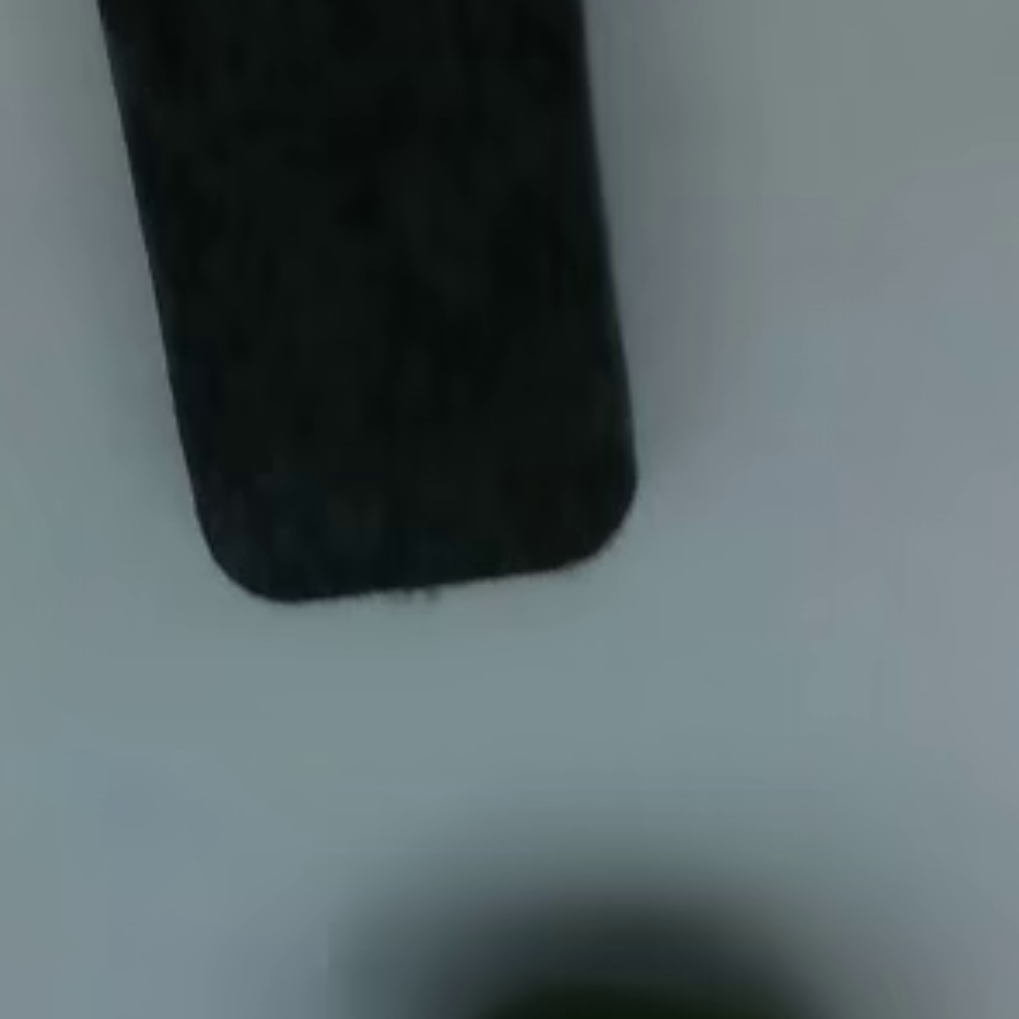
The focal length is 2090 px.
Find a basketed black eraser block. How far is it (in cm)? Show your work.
Position in the image: (347, 39)
Edge pixels: (145, 239), (595, 189)
Apparent span = sqrt((595 - 145)^2 + (239 - 189)^2) = 453 px
Actual span ≈ 5.1 cm
Depth = focal length * actual span / apparent span = 2090 * 5.1 / 453 = 23.5 cm
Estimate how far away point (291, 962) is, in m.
0.289
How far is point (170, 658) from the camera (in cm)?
27.2
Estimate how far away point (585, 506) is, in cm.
24.8
